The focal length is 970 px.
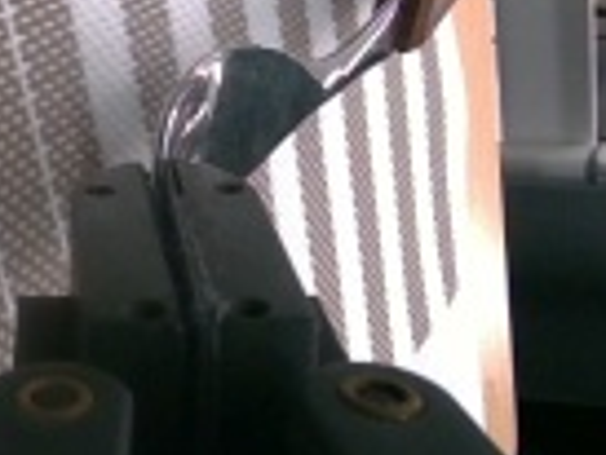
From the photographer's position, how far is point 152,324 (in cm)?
8.2

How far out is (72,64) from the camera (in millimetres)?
120

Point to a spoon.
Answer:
(249, 108)

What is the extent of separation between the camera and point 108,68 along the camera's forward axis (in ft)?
0.418

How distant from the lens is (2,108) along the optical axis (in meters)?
0.108

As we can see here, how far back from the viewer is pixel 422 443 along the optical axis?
70mm

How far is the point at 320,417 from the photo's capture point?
7.3 cm

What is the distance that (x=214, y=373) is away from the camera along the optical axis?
3.26 inches

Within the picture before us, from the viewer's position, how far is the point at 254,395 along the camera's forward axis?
0.084 m
